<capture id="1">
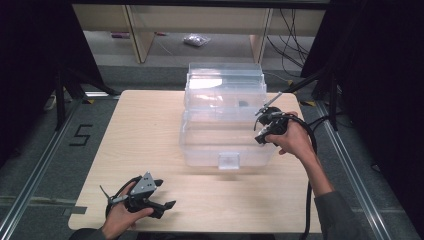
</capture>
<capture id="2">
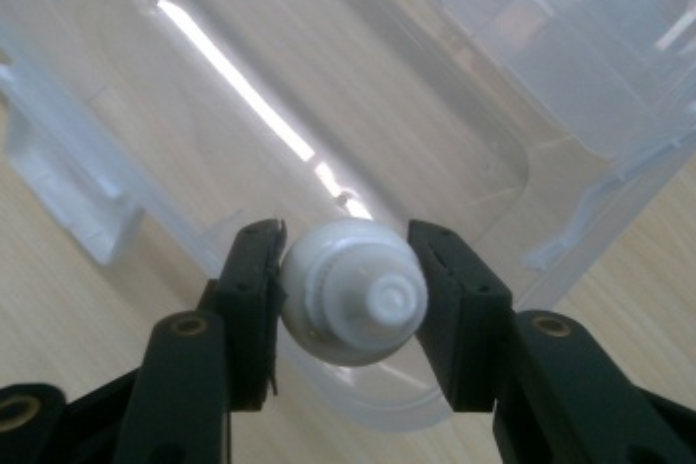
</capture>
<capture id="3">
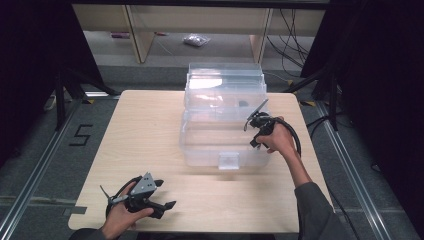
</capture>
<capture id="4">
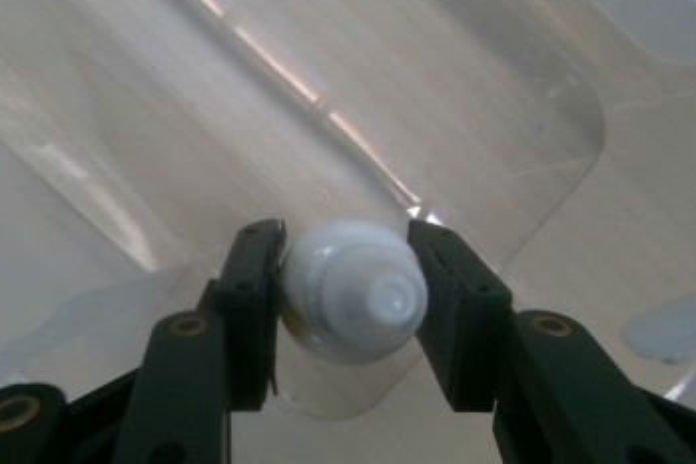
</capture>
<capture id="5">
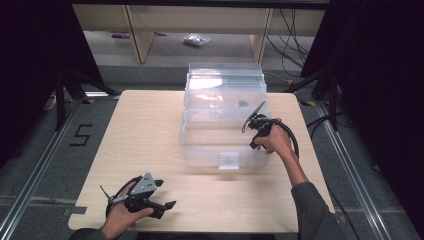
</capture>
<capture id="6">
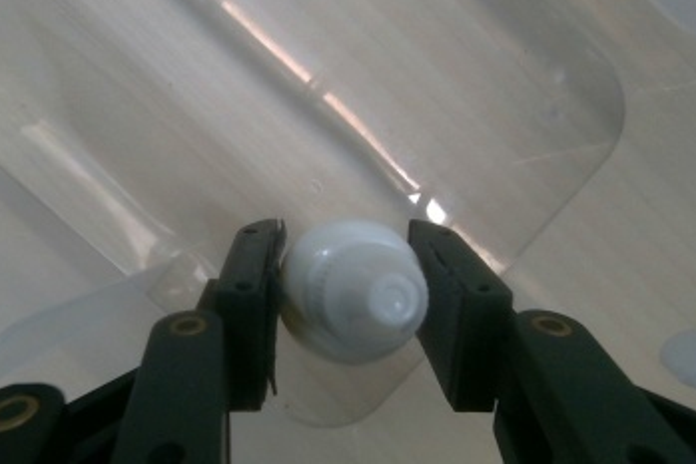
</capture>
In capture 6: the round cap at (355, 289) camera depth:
7.3 cm.
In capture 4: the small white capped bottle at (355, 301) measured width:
2.8 cm.
